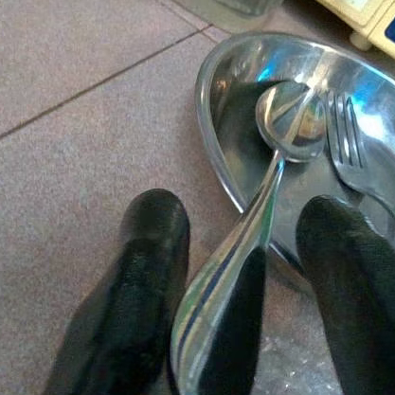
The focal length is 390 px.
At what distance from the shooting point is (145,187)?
0.146 m

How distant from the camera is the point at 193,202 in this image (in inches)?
5.80

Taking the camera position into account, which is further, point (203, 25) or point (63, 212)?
point (203, 25)

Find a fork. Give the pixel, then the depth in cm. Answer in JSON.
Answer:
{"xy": [353, 152], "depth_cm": 19.8}

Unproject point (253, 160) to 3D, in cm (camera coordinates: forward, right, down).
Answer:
(17.2, 2.5, -1.7)

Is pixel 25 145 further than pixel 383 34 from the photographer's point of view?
No

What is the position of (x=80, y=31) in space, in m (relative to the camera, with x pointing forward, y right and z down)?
(0.186, -0.057, -0.080)

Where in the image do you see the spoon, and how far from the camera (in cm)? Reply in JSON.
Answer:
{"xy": [277, 152], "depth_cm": 17.0}

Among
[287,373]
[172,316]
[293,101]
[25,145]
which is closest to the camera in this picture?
[172,316]

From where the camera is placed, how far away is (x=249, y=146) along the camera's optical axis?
0.175 m

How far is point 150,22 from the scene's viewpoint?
21.2 cm

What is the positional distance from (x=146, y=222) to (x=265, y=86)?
0.448 ft

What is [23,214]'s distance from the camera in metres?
0.125

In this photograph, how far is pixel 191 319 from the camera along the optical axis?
7.1 centimetres

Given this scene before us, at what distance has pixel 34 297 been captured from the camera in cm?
11.1

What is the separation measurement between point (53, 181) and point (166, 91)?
0.073 metres

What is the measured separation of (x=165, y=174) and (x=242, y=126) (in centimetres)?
5.0

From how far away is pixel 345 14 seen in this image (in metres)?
0.253

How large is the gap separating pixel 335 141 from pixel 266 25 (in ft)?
0.335
